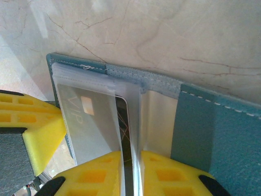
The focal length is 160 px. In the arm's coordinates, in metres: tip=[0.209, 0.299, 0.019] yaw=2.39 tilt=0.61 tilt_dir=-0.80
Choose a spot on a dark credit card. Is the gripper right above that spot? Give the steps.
Dark credit card: at (124, 123)
Spot straight below the gripper: (131, 159)
Error right in the picture ≈ -0.002 m
Error up in the picture ≈ 0.026 m
Picture right, in the arm's axes = (cos(yaw), sin(yaw)) = (cos(2.39), sin(2.39)) = (-0.731, 0.683)
Picture up, in the arm's axes = (-sin(yaw), cos(yaw)) = (-0.683, -0.731)
Move = error right * picture right + error up * picture up = -0.002 * (-0.731, 0.683) + 0.026 * (-0.683, -0.731) = (-0.016, -0.020) m
New position = tip + move = (0.209, 0.299) + (-0.016, -0.020) = (0.193, 0.279) m
Distance to move = sqrt((-0.016)^2 + (-0.020)^2) = 0.026 m
Lined up (within 0.02 m)? 0.026 >= 0.02, so no
